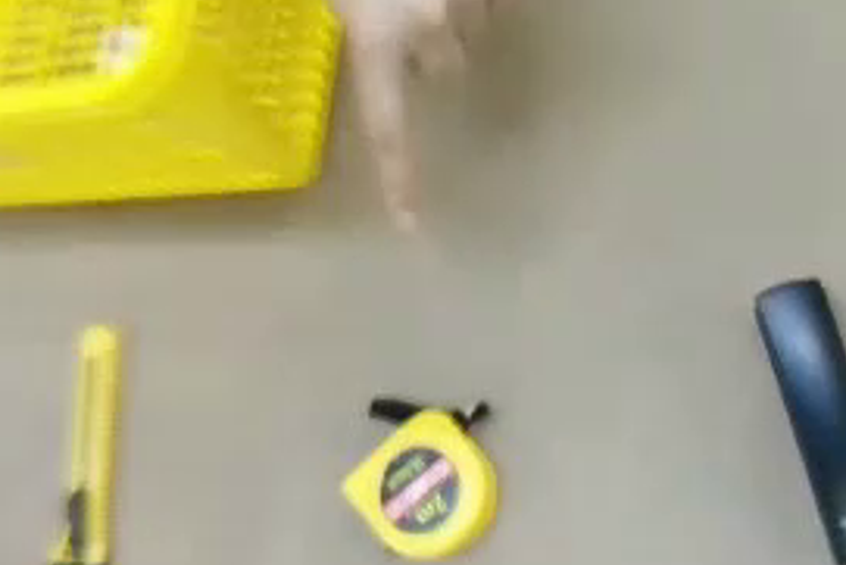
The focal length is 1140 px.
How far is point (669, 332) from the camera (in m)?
0.505
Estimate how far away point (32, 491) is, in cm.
57.4
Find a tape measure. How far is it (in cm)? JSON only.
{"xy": [423, 494], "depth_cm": 49.5}
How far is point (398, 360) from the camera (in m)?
0.537
